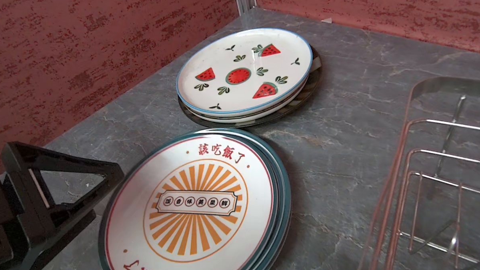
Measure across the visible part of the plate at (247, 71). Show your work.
Actual span: about 20.3 cm
Opposite edges: (178, 94), (311, 51)
Span in pixels = sqrt((311 - 178)^2 + (94 - 51)^2) = 140 px
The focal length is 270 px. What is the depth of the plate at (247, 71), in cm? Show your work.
Depth = focal length * actual span / span in pixels = 270 * 20.3 / 140 = 39.1 cm
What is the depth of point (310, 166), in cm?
31.4
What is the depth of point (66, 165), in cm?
19.7
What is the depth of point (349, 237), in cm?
25.1
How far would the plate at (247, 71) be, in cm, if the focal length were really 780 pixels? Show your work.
Depth = focal length * actual span / span in pixels = 780 * 20.3 / 140 = 113.1 cm
